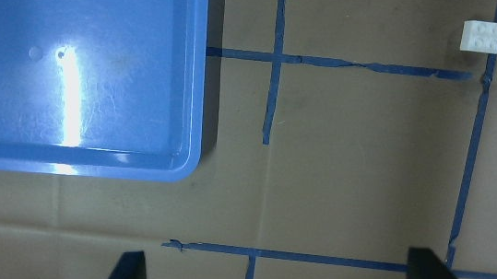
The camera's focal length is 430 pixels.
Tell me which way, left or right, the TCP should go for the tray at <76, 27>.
Left

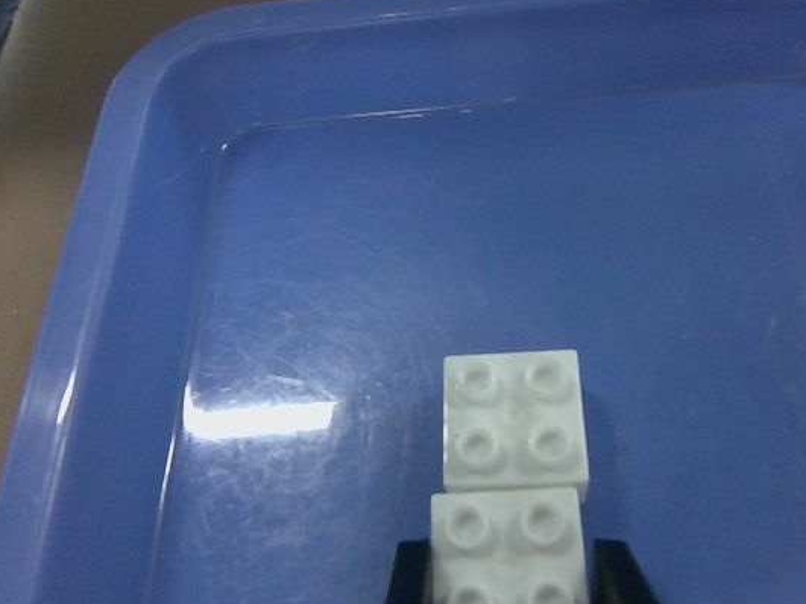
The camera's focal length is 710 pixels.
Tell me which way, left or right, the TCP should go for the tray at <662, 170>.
Right

